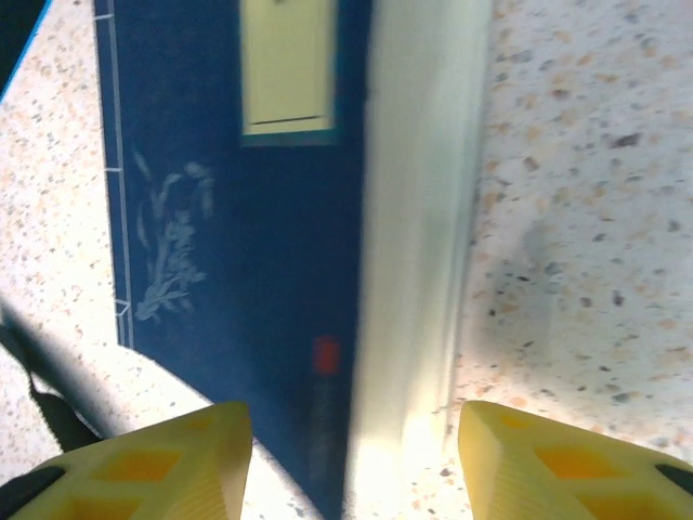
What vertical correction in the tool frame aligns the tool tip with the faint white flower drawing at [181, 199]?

up 0.029 meters

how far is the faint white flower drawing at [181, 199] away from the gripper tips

~0.094 meters

